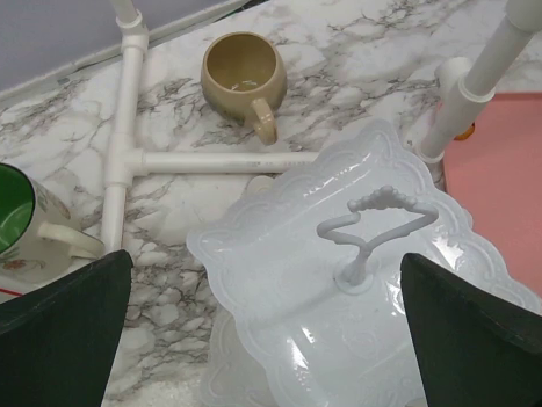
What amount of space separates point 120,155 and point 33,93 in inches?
7.26

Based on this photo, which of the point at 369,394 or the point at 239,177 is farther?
the point at 239,177

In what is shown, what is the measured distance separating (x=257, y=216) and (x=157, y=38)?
18.28 inches

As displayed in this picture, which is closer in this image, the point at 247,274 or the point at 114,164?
the point at 247,274

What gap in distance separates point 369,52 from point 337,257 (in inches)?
17.21

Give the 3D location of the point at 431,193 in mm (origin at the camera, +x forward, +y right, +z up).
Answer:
(272, 97, 6)

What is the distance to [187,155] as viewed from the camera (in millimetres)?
548

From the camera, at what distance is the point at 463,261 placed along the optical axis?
0.259 metres

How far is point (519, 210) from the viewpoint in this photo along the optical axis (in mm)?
533

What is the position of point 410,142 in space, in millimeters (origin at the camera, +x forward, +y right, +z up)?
(572, 177, 78)

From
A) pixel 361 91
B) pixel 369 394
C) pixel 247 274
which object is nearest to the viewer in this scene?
pixel 369 394

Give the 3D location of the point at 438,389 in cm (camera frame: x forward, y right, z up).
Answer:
(11.2, 4.2, -4.7)

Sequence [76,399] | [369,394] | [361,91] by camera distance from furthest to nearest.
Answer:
1. [361,91]
2. [369,394]
3. [76,399]

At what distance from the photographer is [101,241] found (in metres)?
0.491

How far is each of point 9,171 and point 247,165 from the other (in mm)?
247

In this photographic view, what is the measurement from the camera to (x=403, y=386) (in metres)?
0.235

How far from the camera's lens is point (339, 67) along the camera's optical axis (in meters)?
0.613

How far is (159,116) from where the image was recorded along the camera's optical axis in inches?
23.44

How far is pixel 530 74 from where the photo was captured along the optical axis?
600mm

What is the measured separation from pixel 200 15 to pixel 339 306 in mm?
531

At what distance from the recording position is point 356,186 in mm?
281

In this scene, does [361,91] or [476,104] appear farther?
[361,91]

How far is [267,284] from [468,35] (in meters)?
0.537
